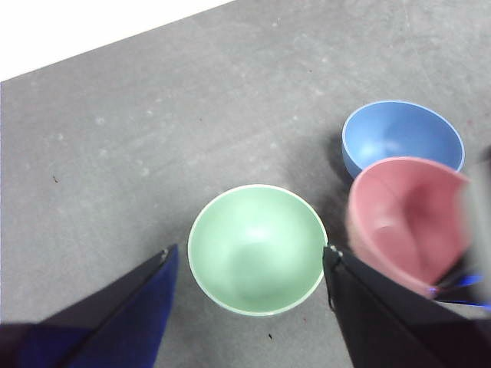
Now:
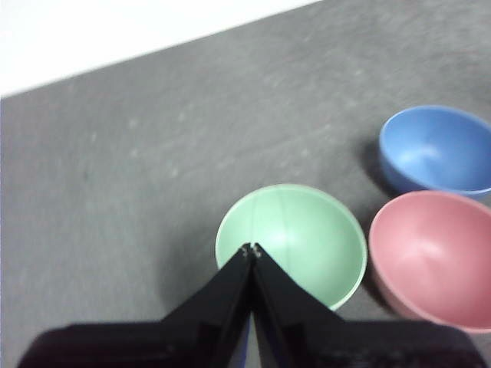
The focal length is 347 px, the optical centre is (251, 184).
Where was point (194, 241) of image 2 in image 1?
[169, 241]
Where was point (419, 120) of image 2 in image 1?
[380, 113]
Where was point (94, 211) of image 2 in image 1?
[67, 216]
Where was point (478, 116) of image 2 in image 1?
[438, 103]
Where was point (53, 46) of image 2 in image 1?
[11, 42]
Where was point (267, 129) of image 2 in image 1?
[236, 122]
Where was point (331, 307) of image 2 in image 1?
[297, 303]
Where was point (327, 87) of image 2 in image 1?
[295, 77]
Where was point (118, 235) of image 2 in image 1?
[93, 239]
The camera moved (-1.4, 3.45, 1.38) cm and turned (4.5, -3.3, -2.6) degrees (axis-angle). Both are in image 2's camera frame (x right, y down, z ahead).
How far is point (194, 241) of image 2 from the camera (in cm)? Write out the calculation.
In image 1: (169, 241)
Lens distortion: small
With the camera's turn undone = (169, 241) rotated by (-4.5, 3.3, 2.6) degrees = (186, 265)
Disparity in y = 265 - 241 = 24 px
Pixels from centre = 265 - 184 = 81 px
Depth = (focal length * move down - pixels from centre * move ahead) / disparity = (347 * 3.45 - 81 * 1.38) / 24 = (1197.15 - 111.78) / 24 = 1085.37 / 24 = 45.2 cm
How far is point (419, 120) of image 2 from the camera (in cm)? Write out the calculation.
In image 1: (380, 113)
Lens distortion: small
With the camera's turn undone = (380, 113) rotated by (-4.5, 3.3, 2.6) degrees = (404, 146)
Disparity in y = 146 - 120 = 26 px
Pixels from centre = 146 - 184 = -38 px
Depth = (focal length * move down - pixels from centre * move ahead) / disparity = (347 * 3.45 - (-38) * 1.38) / 26 = (1197.15 - (-52.44)) / 26 = 1249.59 / 26 = 48.1 cm
